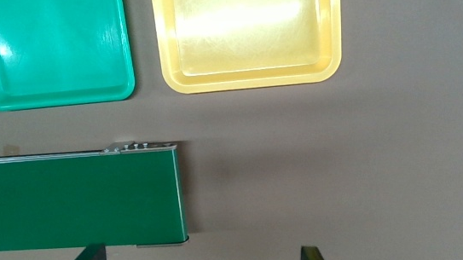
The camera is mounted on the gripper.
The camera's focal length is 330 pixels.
Left/right direction to push the yellow tray at 243,9 to the conveyor belt at 64,199: left.
Toward the conveyor belt at 64,199, the yellow tray at 243,9 must move in the image in this vertical direction: down.
